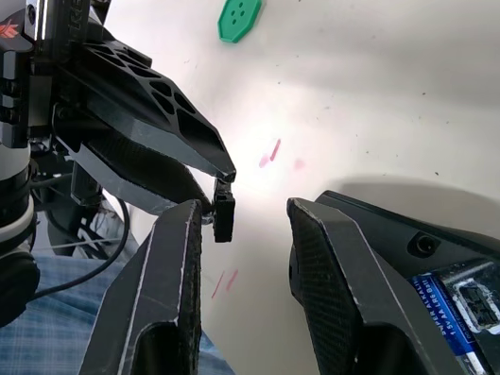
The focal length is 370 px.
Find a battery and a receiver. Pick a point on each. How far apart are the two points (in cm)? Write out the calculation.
Battery: at (445, 315), depth ~ 12.7 cm
Receiver: at (221, 218), depth ~ 10.4 cm
Difference in the image plane ~ 8.5 cm
Depth difference = 12.7 - 10.4 = 2.3 cm
Total distance = sqrt(difference in the image plane**2 + depth difference**2) = sqrt(8.5**2 + 2.3**2) = 8.8 cm
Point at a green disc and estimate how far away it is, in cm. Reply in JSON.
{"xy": [237, 24], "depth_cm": 28.8}
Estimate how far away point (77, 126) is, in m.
0.132
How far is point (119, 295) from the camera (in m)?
0.064
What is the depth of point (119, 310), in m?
0.061
